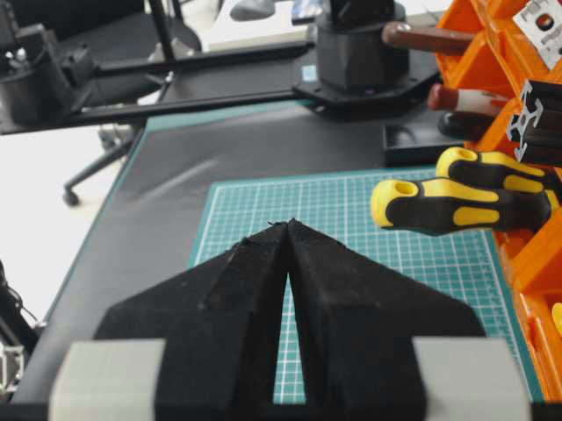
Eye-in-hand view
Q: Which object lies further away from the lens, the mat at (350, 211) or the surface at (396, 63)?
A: The surface at (396, 63).
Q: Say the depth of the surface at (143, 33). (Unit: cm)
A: Roughly 178.8cm.
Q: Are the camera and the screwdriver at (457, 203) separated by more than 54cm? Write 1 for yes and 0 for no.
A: 0
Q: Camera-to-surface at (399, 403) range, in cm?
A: Roughly 6.2cm.
